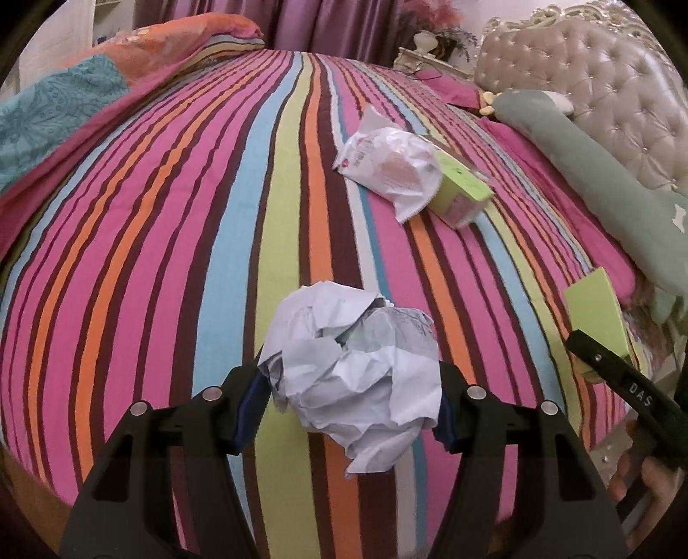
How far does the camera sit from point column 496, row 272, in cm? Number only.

24.5

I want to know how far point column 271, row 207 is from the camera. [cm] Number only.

22.3

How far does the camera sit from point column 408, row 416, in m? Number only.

0.066

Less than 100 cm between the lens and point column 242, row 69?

Yep

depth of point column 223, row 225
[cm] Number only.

20.0

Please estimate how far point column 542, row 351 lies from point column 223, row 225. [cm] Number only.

31.6

